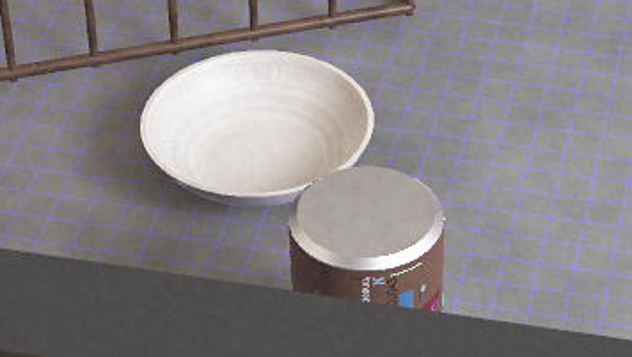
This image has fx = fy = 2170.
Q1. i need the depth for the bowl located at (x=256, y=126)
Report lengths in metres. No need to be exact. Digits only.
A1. 1.2

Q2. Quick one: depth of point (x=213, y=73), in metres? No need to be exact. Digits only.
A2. 1.3

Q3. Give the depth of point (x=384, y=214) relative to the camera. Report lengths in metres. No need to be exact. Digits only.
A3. 1.0

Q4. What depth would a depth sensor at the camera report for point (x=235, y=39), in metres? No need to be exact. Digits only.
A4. 1.3

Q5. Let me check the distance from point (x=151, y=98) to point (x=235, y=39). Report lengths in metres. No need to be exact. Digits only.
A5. 0.1

